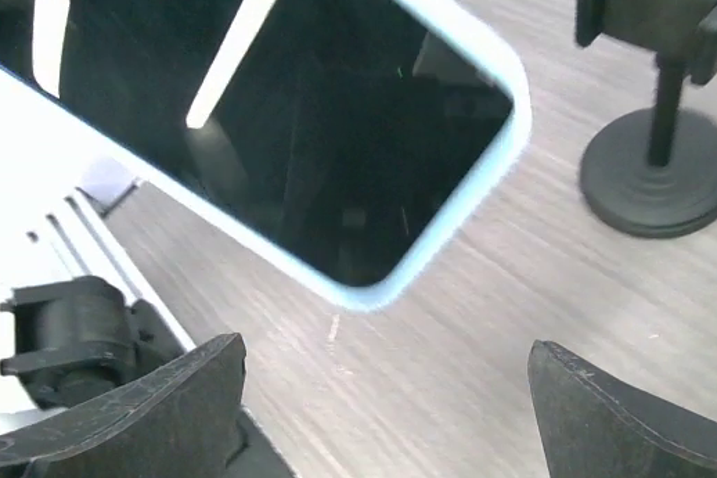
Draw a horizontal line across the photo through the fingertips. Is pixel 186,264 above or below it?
Pixel 186,264 appears above the fingertips in the photo.
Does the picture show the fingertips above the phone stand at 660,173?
No.
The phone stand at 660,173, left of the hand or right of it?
Right, judging by the image.
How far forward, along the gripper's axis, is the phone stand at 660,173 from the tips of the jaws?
0.239 m along the approach axis.
